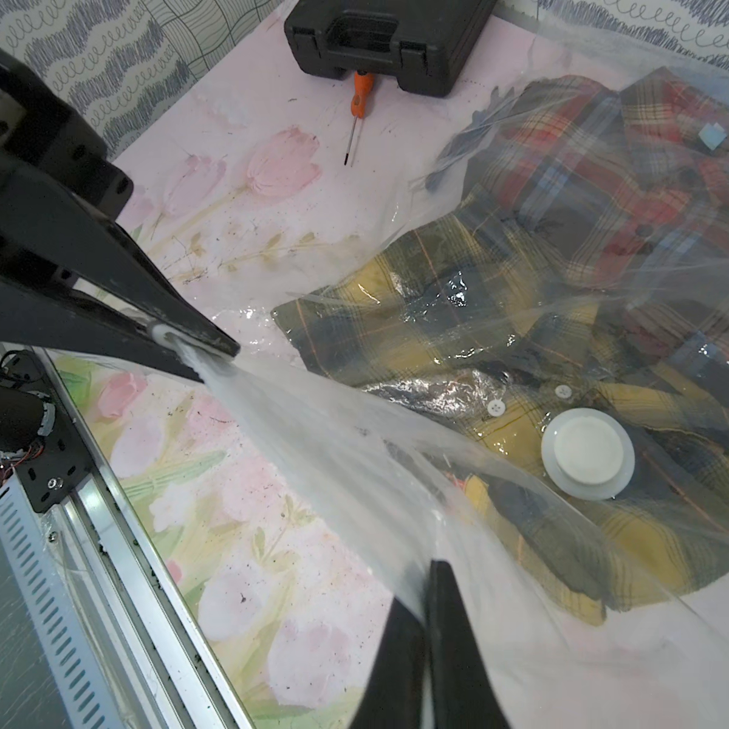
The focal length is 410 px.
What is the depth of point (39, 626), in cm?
40.2
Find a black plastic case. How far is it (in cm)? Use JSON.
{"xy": [407, 39], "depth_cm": 46.3}
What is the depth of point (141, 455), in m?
0.441
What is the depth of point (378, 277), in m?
0.396
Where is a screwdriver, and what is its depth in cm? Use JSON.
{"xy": [362, 79], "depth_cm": 52.6}
